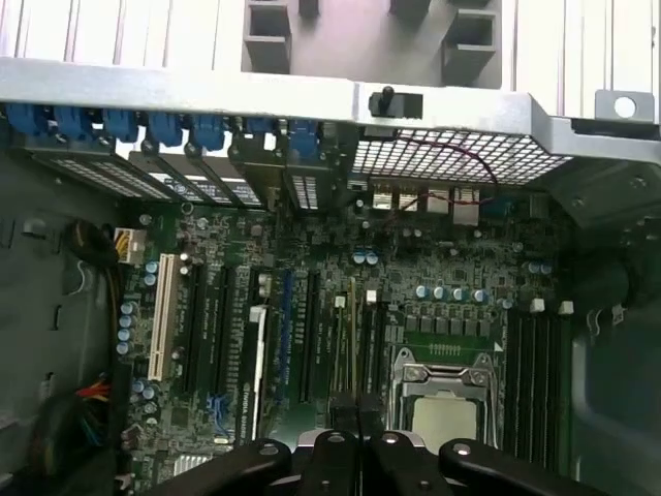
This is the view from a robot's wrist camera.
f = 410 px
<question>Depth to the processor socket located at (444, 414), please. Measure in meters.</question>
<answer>About 0.278 m.</answer>
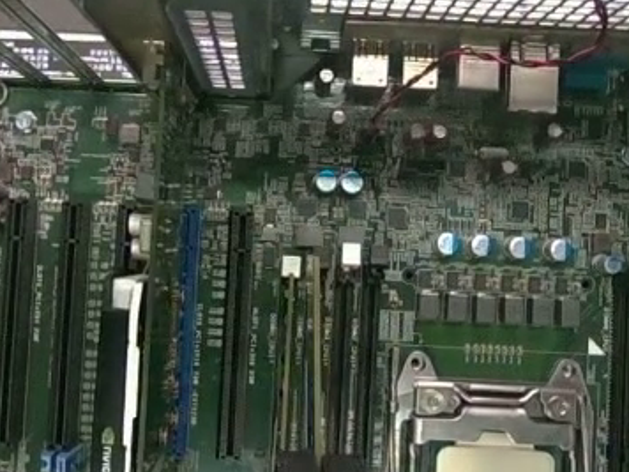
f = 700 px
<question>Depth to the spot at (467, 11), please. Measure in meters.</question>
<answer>About 0.221 m.</answer>
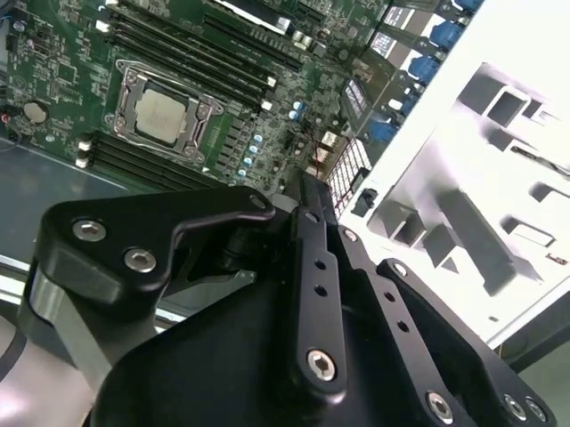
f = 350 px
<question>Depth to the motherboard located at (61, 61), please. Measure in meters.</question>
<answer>About 0.316 m.</answer>
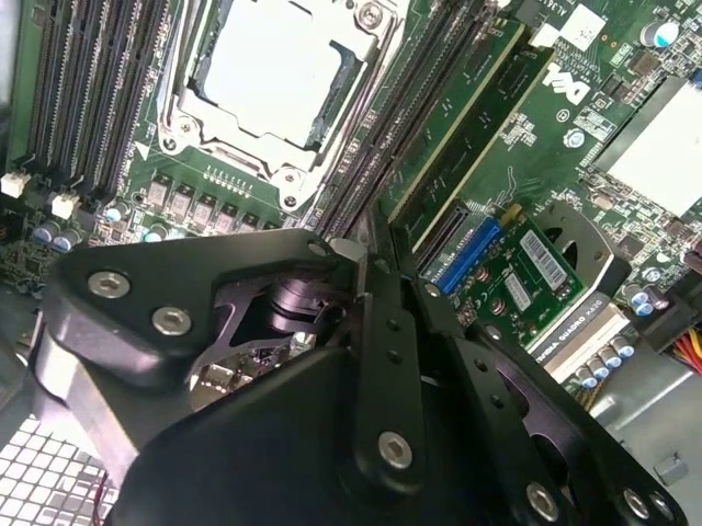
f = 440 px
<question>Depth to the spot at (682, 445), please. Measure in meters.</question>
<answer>About 0.205 m.</answer>
